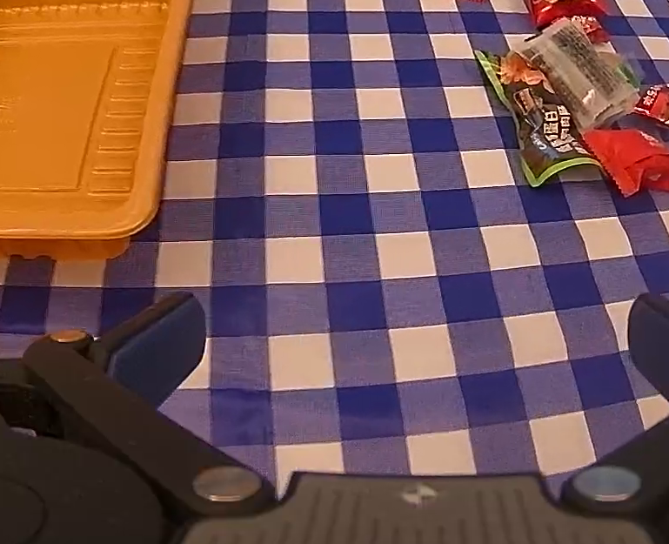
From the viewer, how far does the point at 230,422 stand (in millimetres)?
280

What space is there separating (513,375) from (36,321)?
23.1cm

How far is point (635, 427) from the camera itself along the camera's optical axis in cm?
27.7

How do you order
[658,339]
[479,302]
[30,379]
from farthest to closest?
[479,302] → [658,339] → [30,379]

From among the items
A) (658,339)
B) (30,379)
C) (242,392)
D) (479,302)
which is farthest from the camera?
(479,302)

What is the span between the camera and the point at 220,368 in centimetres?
29.3

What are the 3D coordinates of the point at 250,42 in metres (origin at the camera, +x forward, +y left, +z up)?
(0.410, 0.059, 0.150)

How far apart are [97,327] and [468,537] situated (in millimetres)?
274

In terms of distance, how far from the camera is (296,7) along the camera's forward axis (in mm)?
431

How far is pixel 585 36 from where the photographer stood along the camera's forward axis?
379mm

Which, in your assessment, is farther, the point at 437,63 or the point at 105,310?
the point at 437,63

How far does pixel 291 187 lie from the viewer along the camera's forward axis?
348 millimetres

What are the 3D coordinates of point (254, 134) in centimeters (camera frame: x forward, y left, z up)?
(36.8, 4.7, 7.8)

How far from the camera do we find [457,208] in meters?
0.345

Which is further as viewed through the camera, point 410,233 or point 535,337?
point 410,233

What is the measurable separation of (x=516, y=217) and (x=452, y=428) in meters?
0.126

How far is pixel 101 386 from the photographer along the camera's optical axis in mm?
85

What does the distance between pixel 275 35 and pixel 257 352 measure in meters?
0.226

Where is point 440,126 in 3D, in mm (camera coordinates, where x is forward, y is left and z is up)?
(375, -63, 86)

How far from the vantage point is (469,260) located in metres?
0.326

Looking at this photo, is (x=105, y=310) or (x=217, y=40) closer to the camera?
(x=105, y=310)

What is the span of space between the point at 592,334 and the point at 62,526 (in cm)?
28.9

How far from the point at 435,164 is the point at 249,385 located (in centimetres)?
16.4
